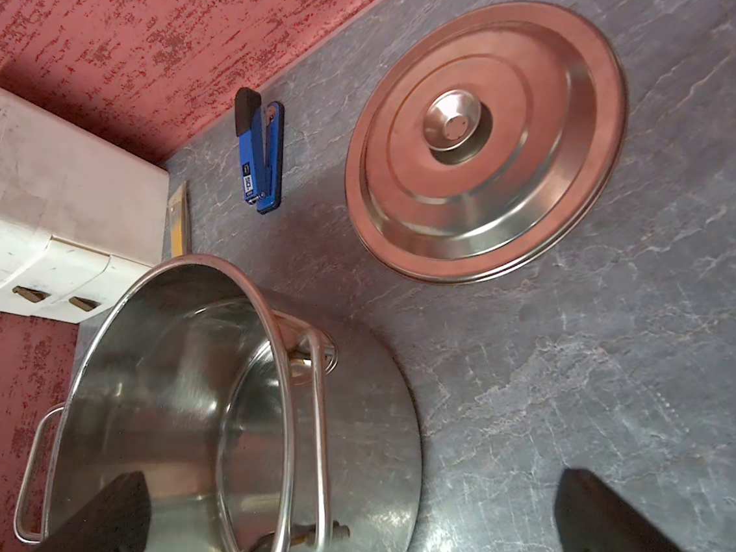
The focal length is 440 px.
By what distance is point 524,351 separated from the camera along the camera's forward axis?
33.9 cm

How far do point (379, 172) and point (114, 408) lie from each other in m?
0.323

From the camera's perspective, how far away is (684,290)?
294mm

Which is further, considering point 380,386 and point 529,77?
point 529,77

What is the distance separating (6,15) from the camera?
511mm

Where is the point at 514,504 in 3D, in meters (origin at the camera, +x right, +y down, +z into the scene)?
(0.100, 0.147, 0.319)

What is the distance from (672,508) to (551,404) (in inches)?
3.15

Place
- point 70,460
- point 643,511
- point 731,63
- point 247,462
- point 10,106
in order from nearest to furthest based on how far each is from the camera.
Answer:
point 643,511, point 731,63, point 70,460, point 247,462, point 10,106

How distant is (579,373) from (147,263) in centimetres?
58.7

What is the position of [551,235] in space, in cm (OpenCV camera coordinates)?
(14.0, -3.0, 34.4)

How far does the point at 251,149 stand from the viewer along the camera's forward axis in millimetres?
525

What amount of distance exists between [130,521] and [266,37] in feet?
2.058

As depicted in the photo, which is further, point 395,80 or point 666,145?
point 395,80

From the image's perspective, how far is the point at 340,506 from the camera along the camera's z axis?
26.4 centimetres

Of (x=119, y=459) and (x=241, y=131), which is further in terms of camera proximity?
(x=241, y=131)

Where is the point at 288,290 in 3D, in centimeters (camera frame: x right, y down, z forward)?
(-9.2, 1.4, 49.3)

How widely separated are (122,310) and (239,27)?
408mm

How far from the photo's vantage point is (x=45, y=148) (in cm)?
55.4

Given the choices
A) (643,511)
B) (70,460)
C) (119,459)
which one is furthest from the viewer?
(119,459)

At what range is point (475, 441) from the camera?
0.344 m

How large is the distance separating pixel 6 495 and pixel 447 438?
726 millimetres

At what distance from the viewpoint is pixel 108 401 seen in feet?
1.261

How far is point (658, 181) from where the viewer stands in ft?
1.036
